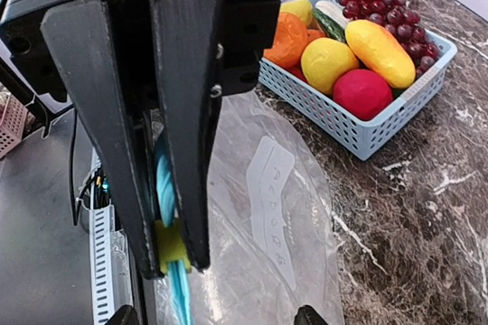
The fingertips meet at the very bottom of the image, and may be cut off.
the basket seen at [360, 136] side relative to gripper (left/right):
right
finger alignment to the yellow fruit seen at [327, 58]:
14 cm to the right and 5 cm up
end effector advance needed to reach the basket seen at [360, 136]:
24 cm
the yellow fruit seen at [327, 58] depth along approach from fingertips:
32 cm
